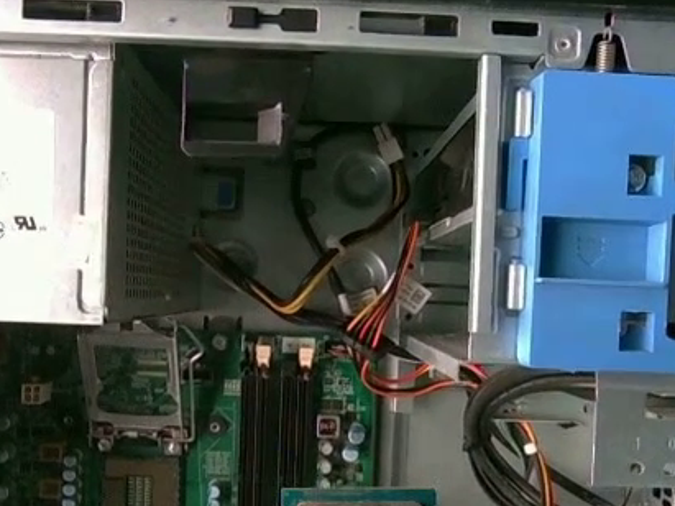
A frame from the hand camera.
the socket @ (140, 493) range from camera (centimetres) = 31.9
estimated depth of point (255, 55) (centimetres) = 19.1
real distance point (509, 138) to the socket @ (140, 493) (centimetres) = 25.1
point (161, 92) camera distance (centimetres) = 25.0
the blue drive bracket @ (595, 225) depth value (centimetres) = 18.6
